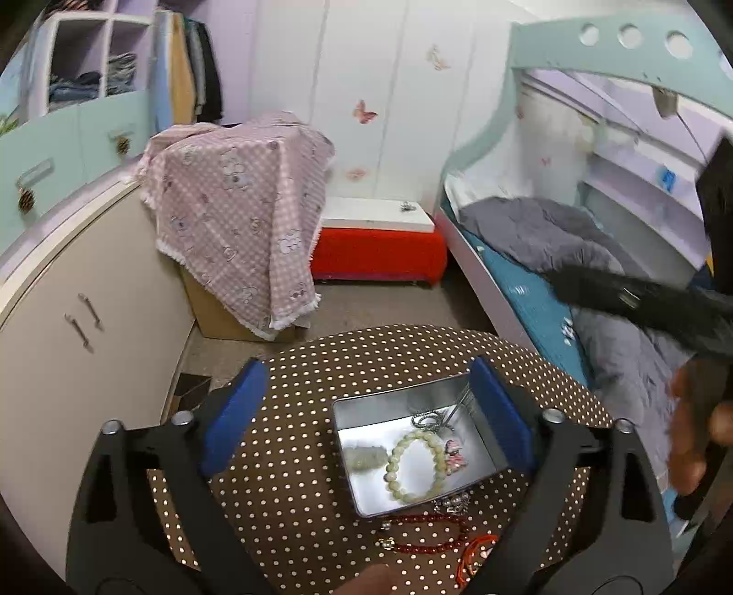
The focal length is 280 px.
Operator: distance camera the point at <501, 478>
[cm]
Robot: About 20.0 centimeters
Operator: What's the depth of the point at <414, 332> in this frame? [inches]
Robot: About 13.6 inches
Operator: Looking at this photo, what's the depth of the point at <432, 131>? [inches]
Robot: About 52.6 inches
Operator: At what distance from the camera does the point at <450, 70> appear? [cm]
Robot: About 112.1 centimeters
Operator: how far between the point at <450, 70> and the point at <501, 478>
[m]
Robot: About 1.619 meters
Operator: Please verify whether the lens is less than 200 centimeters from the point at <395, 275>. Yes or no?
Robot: Yes
